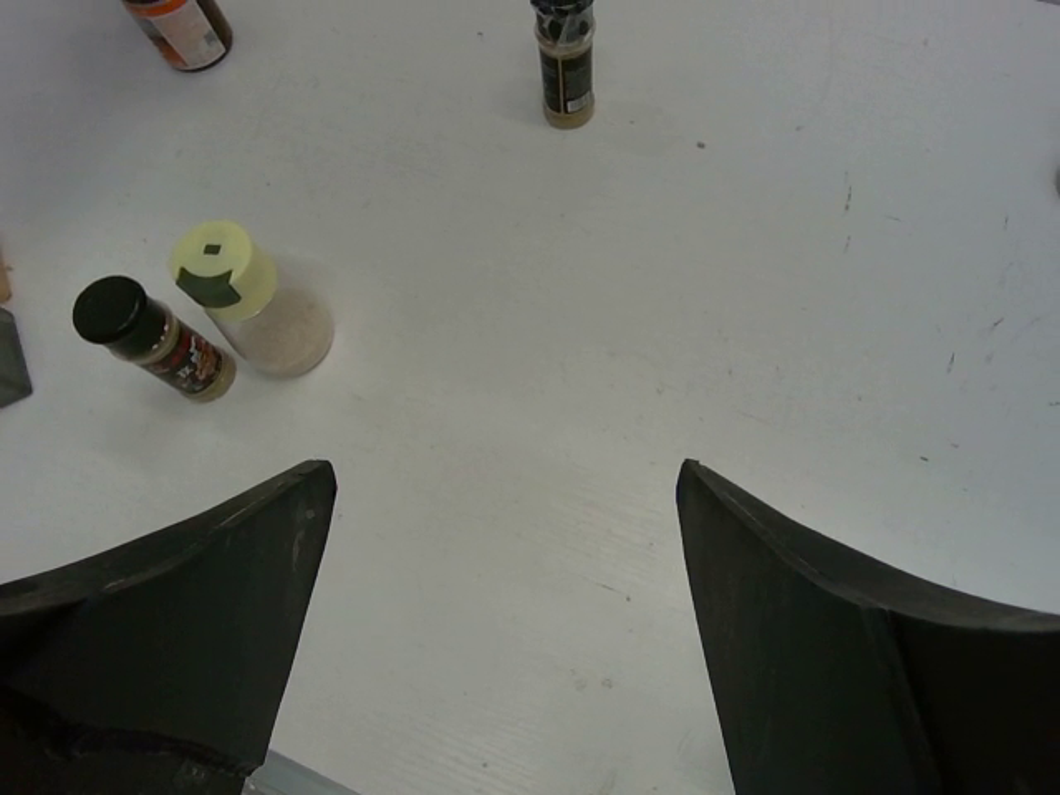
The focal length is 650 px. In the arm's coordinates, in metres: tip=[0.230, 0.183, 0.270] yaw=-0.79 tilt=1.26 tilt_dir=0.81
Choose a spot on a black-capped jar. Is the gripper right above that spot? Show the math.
Black-capped jar: at (116, 315)
Spot straight below the gripper: (556, 589)
Error right in the picture: about -0.230 m
Error up in the picture: about 0.131 m
Picture right, in the arm's axes = (cos(yaw), sin(yaw)) = (cos(-0.79), sin(-0.79)) = (0.704, -0.710)
Picture up, in the arm's axes = (-sin(yaw), cos(yaw)) = (0.710, 0.704)
Move = error right * picture right + error up * picture up = -0.230 * (0.704, -0.710) + 0.131 * (0.710, 0.704) = (-0.069, 0.256) m
Goal = tip + move = (0.230, 0.183) + (-0.069, 0.256) = (0.161, 0.439) m
Distance to move = sqrt((-0.069)^2 + 0.256^2) = 0.265 m
Lined up (within 0.02 m)? 0.265 >= 0.02, so no
